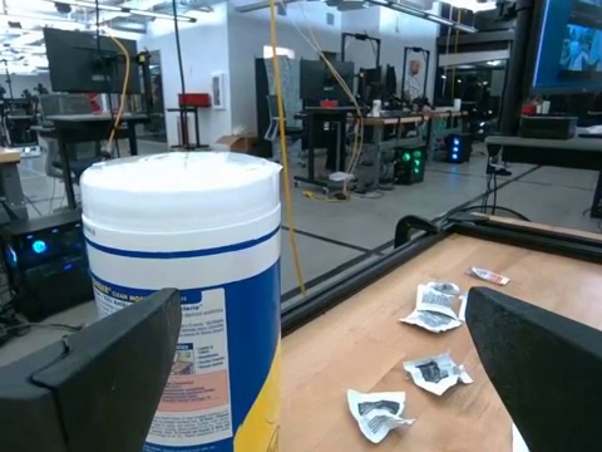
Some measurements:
Question: The point at (139, 295) — depth? [cm] Roughly is fine. Don't use digits.
Answer: Eighteen centimetres.

Question: Estimate the distance that separates the point at (14, 234) and the tall white bottle at (193, 226). [cm] Roughly is fine. Don't use digits.
Answer: Two hundred nine centimetres.

Question: checking depth order, the point at (168, 430) or the tall white bottle at (193, 226) nearer the camera?
Answer: The tall white bottle at (193, 226).

